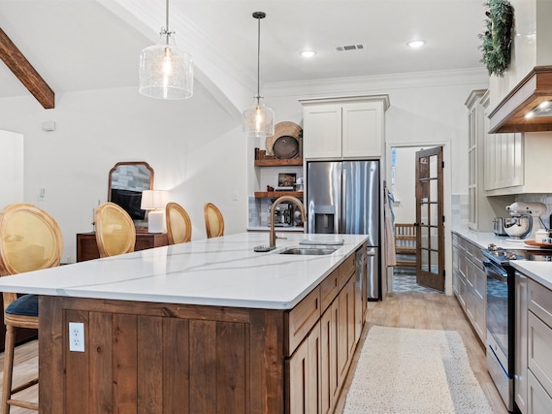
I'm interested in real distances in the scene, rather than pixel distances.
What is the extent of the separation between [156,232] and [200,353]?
4.35 meters

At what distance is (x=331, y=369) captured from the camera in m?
2.17

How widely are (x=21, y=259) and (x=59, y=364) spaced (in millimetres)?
775

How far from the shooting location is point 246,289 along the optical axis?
4.94 ft

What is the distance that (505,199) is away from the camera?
4.71 m

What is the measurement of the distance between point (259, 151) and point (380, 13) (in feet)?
8.41

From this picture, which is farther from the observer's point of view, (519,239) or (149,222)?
(149,222)

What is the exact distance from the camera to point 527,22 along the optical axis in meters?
2.44

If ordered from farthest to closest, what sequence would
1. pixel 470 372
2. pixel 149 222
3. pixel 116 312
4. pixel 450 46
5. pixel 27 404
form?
pixel 149 222
pixel 450 46
pixel 470 372
pixel 27 404
pixel 116 312

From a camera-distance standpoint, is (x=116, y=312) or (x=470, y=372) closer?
(x=116, y=312)

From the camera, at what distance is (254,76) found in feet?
19.1

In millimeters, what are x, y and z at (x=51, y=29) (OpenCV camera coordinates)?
(-2553, -2022, 4978)

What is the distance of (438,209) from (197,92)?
11.6 ft

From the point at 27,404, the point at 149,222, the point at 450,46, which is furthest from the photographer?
the point at 149,222

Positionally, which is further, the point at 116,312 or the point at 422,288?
the point at 422,288

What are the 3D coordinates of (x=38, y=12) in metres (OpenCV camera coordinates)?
(-2.55, -2.09, 4.69)

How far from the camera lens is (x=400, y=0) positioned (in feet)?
12.0

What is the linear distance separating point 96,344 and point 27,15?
461 centimetres

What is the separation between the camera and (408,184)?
8.28 m

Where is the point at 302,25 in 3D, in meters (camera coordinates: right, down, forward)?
(0.25, -1.73, 4.18)

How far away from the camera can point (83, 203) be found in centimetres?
630

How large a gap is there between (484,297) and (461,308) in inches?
67.2

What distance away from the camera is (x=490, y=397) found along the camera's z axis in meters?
2.69
